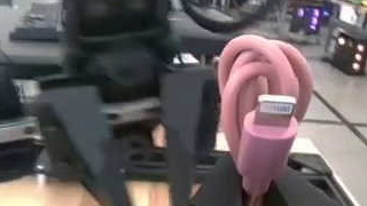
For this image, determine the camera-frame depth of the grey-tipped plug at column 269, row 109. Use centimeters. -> ~7.8 centimeters
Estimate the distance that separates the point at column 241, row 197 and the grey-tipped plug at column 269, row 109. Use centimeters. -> ~2.0 centimeters
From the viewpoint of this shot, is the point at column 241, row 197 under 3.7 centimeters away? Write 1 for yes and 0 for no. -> 0
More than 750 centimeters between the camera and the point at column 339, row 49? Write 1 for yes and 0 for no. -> 0
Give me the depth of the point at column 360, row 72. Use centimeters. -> ~416.6 centimeters
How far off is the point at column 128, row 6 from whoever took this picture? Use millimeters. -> ~191 millimeters
